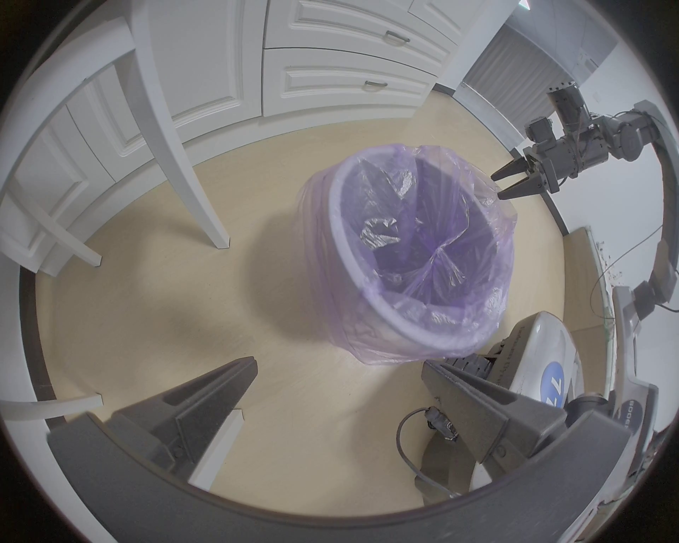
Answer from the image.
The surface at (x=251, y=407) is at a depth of two hundred sixty millimetres.
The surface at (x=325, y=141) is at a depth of five hundred eight millimetres.
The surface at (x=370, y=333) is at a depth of one hundred forty-five millimetres.
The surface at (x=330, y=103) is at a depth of four hundred forty-nine millimetres.
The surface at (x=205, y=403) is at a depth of forty-eight millimetres.
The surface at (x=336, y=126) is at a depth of five hundred fifty-one millimetres.
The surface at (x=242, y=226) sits three hundred sixty millimetres from the camera.
